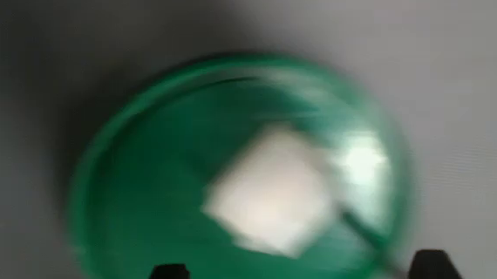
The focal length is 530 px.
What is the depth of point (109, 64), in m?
0.135
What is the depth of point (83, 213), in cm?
14.7
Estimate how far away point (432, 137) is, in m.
0.156
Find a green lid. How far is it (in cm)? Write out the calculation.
Position in the image: (146, 171)
Opposite edges: (74, 178), (407, 178)
Apparent size = 407 - 74 = 333 px
Physical size: about 9.5 cm
Depth = focal length * physical size / apparent size = 530 * 9.5 / 333 = 15.1 cm
